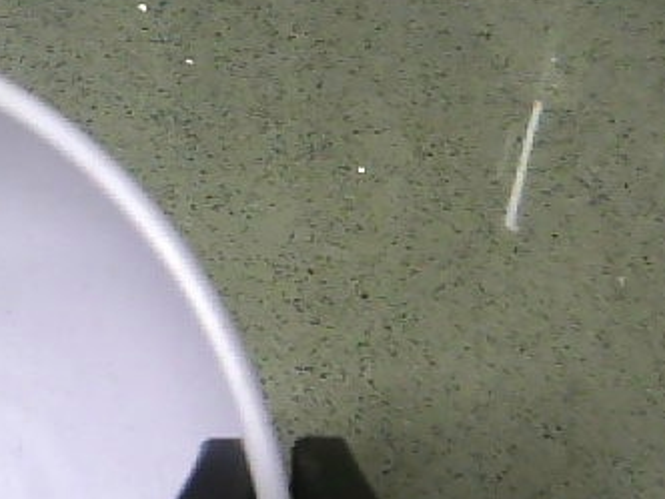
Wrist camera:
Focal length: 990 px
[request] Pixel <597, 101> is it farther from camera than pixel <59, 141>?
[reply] Yes
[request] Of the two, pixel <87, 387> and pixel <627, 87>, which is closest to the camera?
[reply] Pixel <87, 387>
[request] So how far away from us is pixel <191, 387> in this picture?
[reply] Approx. 144 millimetres
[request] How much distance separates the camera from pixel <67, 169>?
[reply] Approx. 141 millimetres
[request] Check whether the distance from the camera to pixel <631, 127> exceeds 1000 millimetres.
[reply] No
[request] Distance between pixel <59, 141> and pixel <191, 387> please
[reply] Approx. 41 millimetres
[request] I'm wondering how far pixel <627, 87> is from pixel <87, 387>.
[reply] Approx. 418 millimetres
